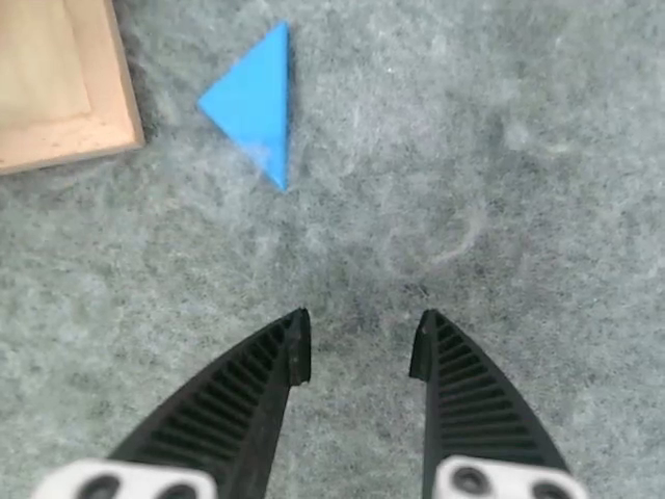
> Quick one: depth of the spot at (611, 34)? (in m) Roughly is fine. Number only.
0.15
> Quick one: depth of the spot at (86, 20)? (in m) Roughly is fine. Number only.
0.13
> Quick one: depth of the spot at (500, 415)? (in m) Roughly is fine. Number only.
0.09
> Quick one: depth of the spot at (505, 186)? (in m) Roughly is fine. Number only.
0.15
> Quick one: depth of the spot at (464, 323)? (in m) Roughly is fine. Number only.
0.15
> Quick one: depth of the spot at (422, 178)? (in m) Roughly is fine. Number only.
0.15
